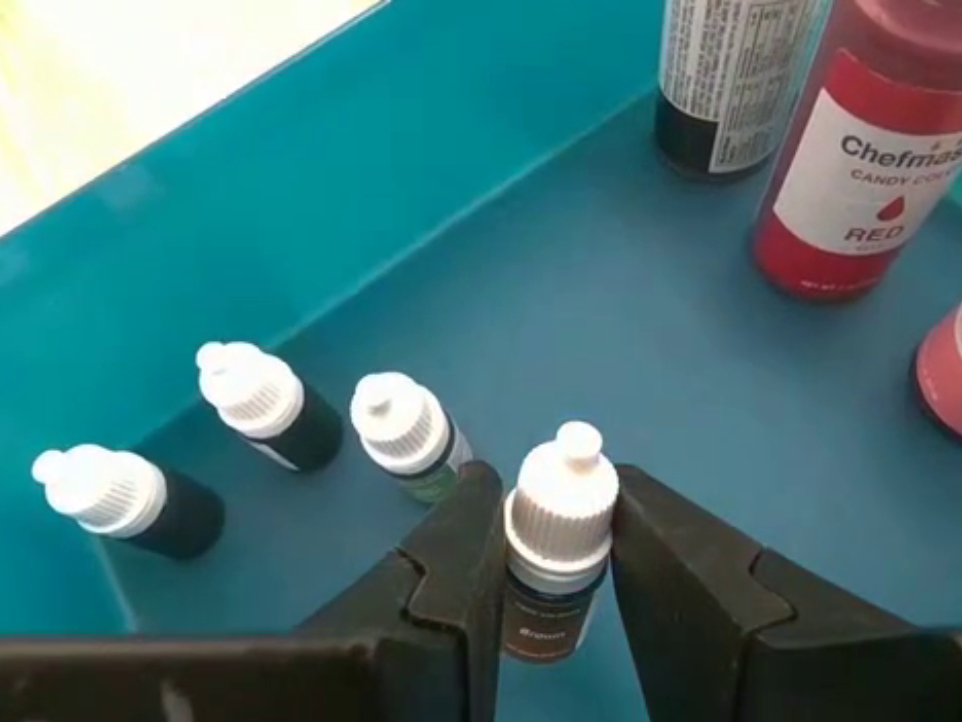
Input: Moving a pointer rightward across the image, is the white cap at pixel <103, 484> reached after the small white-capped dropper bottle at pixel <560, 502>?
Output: no
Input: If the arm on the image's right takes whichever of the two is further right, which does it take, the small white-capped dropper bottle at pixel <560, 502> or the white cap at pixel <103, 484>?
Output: the small white-capped dropper bottle
